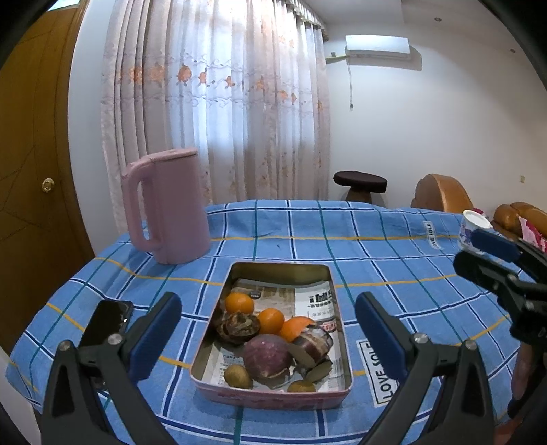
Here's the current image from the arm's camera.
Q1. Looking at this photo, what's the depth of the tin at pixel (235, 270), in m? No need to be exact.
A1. approximately 0.31m

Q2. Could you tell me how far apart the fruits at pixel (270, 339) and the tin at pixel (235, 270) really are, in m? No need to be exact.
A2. approximately 0.15m

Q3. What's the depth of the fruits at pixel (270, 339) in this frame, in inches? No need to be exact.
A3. approximately 7in

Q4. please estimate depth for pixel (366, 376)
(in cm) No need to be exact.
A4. approximately 17cm

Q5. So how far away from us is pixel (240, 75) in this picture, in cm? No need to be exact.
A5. approximately 115cm

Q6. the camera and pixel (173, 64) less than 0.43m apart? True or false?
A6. false

